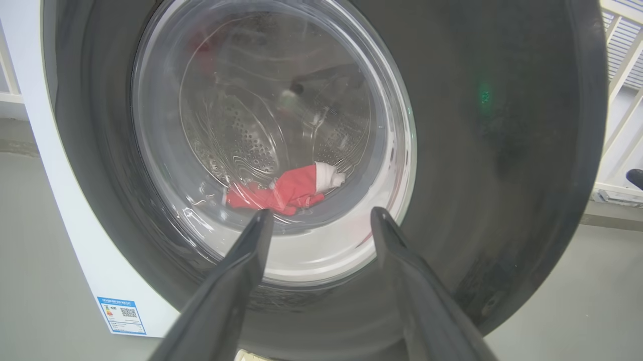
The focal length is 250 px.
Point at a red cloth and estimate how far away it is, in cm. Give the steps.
Position in the image: (293, 196)
Endpoints: (232, 206), (315, 186)
Size in pixels = √((315 − 232)² + (206 − 186)²) = 85 px
True size ≈ 14.2 cm
Distance from the camera = focal length × true size / size in pixels = 250 × 14.2 / 85 = 41.8 cm
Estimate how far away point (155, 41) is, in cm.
25.2
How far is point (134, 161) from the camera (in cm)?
29.8
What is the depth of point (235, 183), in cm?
40.9
